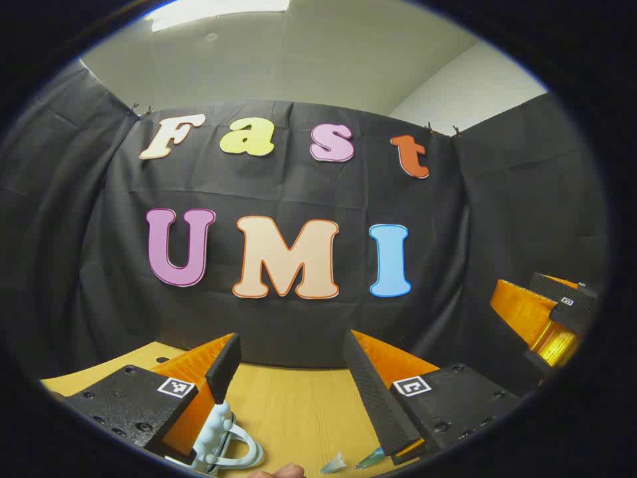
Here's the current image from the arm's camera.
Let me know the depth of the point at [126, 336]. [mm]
approx. 527 mm

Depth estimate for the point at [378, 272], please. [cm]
approx. 69.6 cm

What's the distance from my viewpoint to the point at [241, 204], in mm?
approx. 661 mm

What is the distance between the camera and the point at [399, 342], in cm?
approx. 66.2 cm

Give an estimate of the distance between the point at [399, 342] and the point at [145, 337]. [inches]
approx. 39.5 in

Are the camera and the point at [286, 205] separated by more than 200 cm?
no

